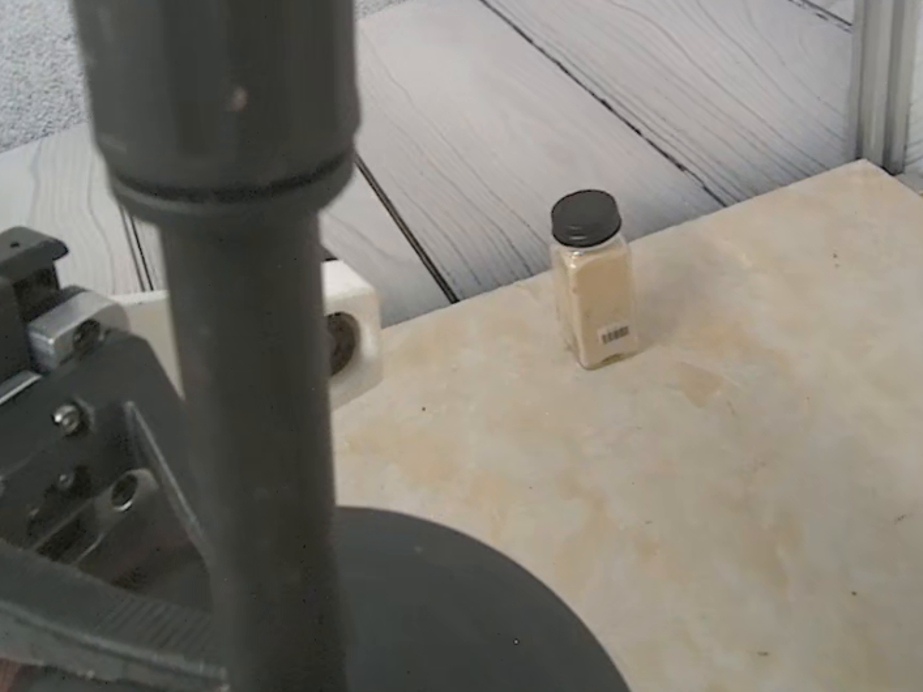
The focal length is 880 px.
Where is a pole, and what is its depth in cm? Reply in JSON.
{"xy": [259, 406], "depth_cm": 9.2}
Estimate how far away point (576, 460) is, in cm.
53.5
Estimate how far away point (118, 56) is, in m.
0.074
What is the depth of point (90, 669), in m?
0.143
